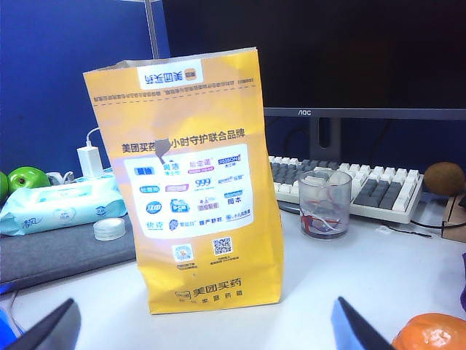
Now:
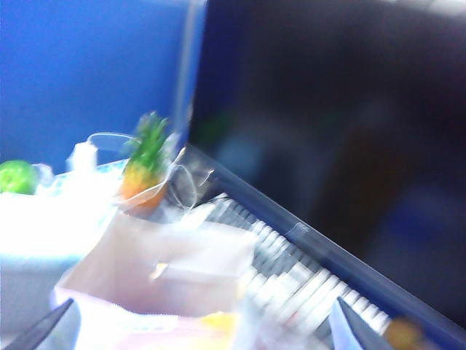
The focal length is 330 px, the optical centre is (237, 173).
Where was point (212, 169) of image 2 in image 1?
hidden
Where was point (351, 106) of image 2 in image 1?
out of view
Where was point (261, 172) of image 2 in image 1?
hidden
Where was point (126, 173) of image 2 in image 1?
hidden
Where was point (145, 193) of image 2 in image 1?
hidden
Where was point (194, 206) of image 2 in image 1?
hidden
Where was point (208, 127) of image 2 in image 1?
hidden
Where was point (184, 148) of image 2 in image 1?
hidden
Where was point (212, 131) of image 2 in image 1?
hidden
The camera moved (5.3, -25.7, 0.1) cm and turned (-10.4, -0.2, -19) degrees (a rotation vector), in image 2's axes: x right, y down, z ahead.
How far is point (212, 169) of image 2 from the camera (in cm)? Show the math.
In image 1: hidden, so can't triangulate
Depth by eye ≈ 67.6 cm
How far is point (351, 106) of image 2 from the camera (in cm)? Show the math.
In image 1: out of view, so can't triangulate
Depth by eye ≈ 45.1 cm
